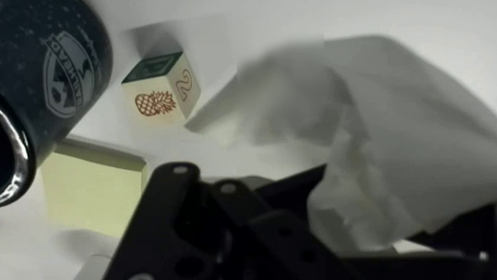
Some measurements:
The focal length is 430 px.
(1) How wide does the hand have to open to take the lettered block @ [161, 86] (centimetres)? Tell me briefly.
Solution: roughly 4.3 cm
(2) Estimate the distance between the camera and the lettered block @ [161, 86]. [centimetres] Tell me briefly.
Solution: Roughly 23.8 cm.
